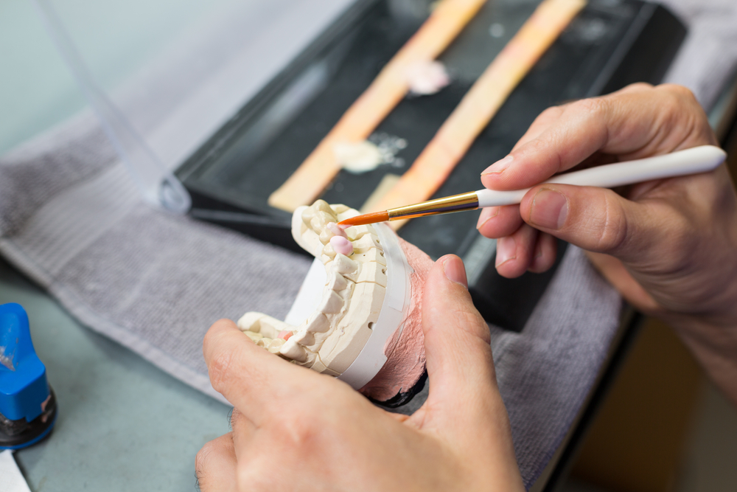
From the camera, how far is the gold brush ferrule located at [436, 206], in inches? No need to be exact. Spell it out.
eleven inches
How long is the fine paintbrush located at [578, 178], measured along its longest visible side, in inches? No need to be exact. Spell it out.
six inches
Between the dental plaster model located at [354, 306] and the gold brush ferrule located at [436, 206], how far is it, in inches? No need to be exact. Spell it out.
two inches
